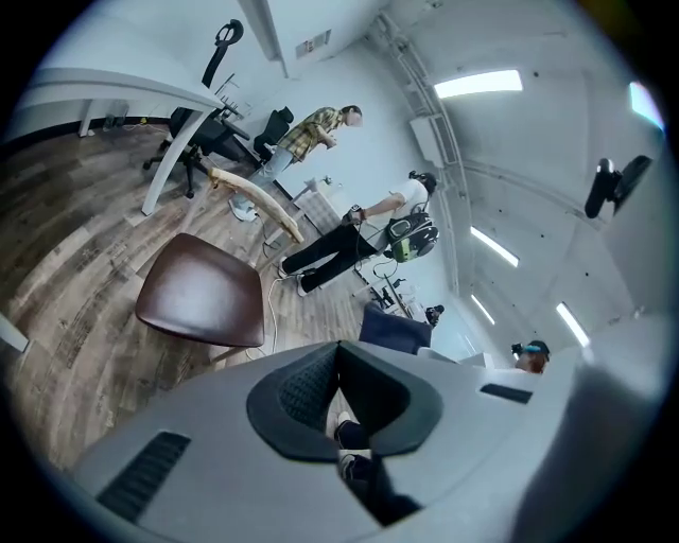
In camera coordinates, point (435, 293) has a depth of 504.6 cm.
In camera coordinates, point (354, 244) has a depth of 131.7 cm.
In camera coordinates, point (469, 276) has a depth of 437.4 cm.
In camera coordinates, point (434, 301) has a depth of 510.2 cm.
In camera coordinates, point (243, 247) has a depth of 121.3 cm.
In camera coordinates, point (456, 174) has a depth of 249.9 cm.
